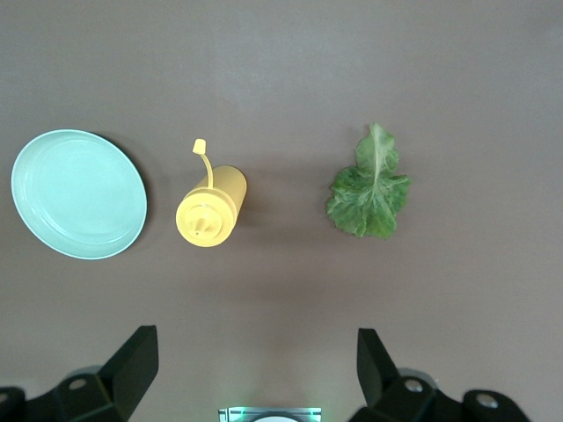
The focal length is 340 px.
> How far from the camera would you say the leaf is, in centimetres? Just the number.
50.7
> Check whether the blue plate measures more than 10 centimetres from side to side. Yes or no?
yes
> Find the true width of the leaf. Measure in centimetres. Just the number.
10.8
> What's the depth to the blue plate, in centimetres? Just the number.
51.7
